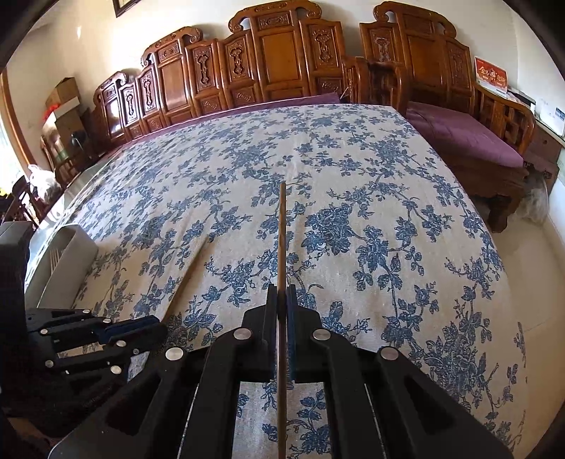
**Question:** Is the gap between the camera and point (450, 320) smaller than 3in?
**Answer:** no

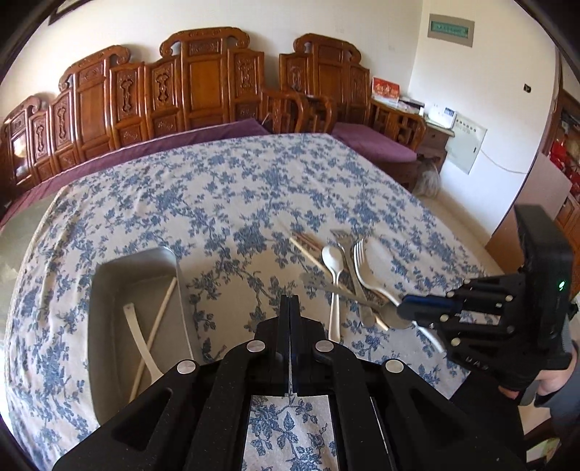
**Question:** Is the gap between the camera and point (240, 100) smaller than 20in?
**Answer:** no

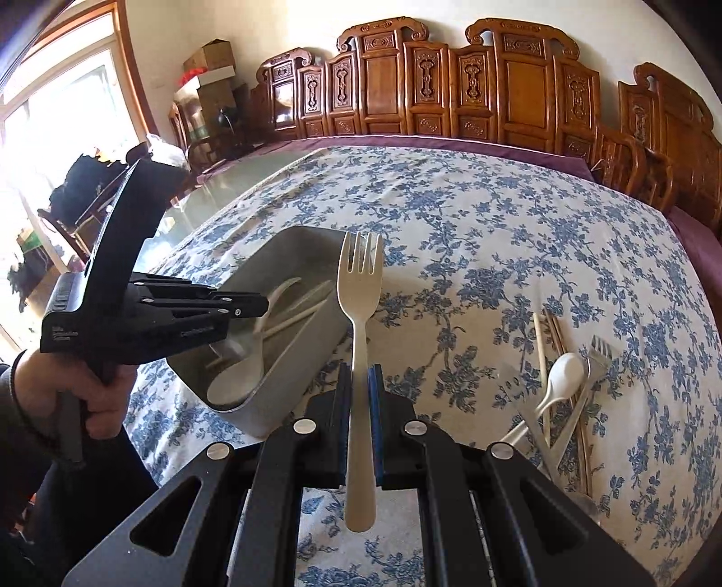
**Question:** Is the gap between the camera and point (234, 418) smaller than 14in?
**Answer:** yes

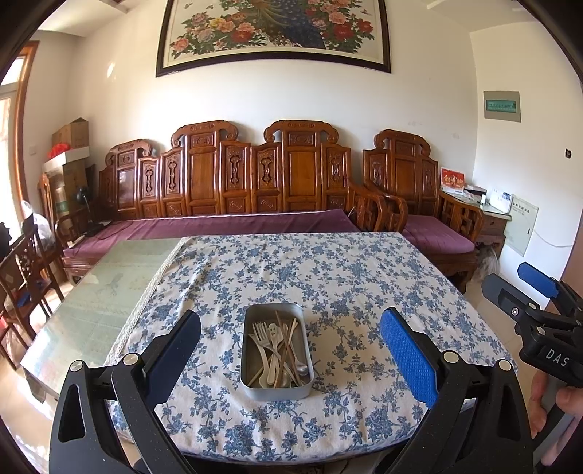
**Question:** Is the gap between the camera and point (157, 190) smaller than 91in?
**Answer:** yes

